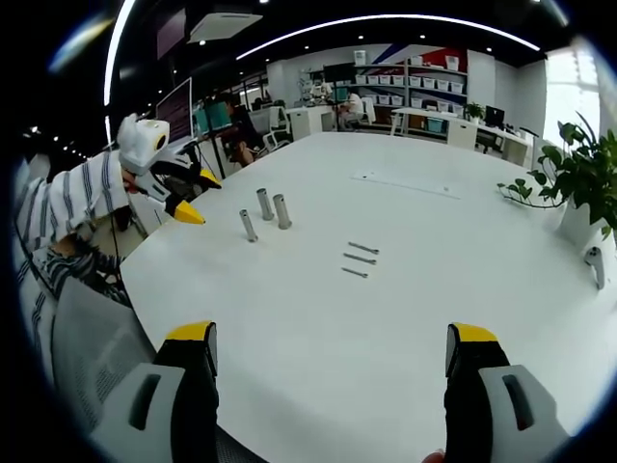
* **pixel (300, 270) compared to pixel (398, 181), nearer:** Pixel (300, 270).
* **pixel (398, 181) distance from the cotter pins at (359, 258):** 29.6 centimetres.
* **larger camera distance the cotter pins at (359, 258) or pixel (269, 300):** The cotter pins at (359, 258).
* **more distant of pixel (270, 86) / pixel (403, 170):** Pixel (270, 86).
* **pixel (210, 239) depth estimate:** 38.3 centimetres.
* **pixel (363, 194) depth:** 45.4 centimetres.
